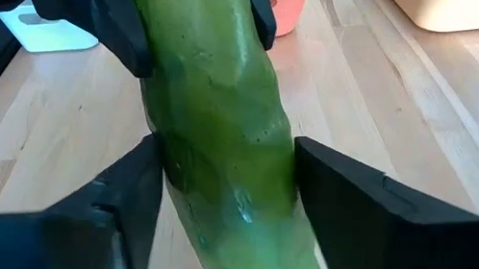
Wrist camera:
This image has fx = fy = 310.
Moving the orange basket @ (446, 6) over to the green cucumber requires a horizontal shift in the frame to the left.
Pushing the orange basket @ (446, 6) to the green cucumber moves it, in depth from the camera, closer
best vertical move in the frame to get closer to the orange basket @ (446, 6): up
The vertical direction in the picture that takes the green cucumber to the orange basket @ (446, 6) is up.
